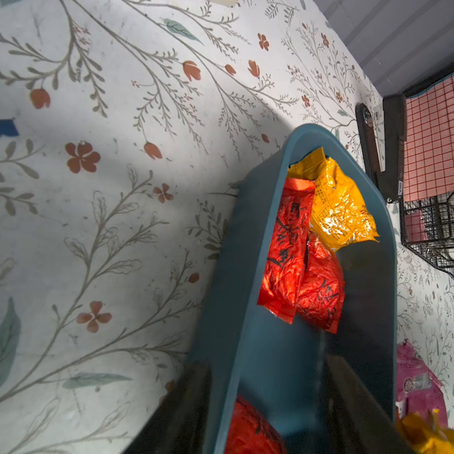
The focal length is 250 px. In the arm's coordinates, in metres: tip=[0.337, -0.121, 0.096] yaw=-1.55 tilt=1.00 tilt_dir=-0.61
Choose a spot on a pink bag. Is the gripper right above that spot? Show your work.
Pink bag: pixel (415, 377)
Going straight down, the gripper lands at: (238, 364)
Gap right in the picture ≈ 0.246 m
Gap up in the picture ≈ -0.047 m
Picture right, in the arm's axes = (cos(yaw), sin(yaw)) = (cos(-1.55), sin(-1.55)) = (0.021, -1.000)
Picture up, in the arm's axes = (-sin(yaw), cos(yaw)) = (1.000, 0.021)
Move = gap right × picture right + gap up × picture up = 0.246 × (0.021, -1.000) + (-0.047) × (1.000, 0.021) = (-0.042, -0.247) m
Goal = tip + move = (0.337, -0.121) + (-0.042, -0.247) = (0.295, -0.368) m
Distance to move = √((-0.042)² + (-0.247)²) = 0.251 m
Lined up (within 0.02 m)? 0.251 ≥ 0.02, so no
